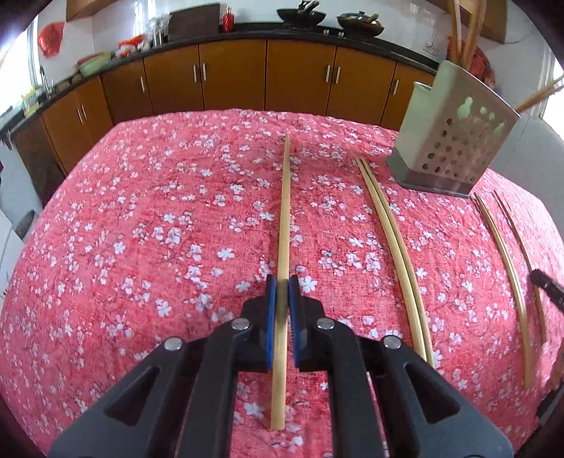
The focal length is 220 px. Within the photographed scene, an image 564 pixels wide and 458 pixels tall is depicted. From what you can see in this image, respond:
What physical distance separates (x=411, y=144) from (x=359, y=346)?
7.95 inches

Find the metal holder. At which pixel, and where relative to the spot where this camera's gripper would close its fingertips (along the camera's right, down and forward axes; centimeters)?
(455,141), offset (17.3, -12.3, 1.9)

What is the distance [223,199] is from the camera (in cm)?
17.4

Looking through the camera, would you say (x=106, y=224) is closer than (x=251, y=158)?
Yes

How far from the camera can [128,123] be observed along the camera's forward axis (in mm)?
279

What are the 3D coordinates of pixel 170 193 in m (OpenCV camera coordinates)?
(-0.100, -0.033, 0.175)

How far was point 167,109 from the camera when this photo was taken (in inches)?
43.87

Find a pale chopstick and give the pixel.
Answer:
(284, 211)

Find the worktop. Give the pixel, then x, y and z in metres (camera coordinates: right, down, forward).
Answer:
(141, 211), at (-0.122, -0.016, 0.160)

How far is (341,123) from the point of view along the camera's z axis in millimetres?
281

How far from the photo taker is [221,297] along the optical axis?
12.4cm

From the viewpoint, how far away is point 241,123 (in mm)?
261

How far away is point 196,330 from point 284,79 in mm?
1299

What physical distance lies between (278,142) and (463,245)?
0.23 meters

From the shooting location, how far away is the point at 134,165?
0.661 ft

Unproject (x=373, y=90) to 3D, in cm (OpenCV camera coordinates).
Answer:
(56.2, -85.1, 103.5)

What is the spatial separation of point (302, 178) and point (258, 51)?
116.0 centimetres

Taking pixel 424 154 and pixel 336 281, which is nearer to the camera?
pixel 336 281

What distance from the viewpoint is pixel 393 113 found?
3.731 ft
